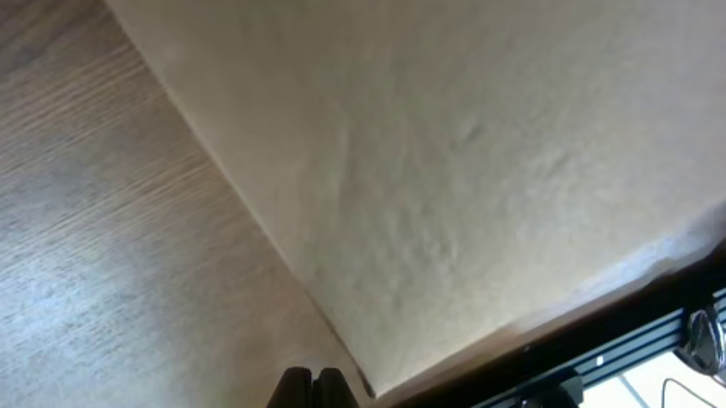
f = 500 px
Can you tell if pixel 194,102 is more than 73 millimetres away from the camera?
yes
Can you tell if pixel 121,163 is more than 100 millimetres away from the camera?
yes
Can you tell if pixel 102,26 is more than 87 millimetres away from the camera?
yes
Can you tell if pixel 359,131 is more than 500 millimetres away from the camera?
no
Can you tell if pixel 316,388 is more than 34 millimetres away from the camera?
yes
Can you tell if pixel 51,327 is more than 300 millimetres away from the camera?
no
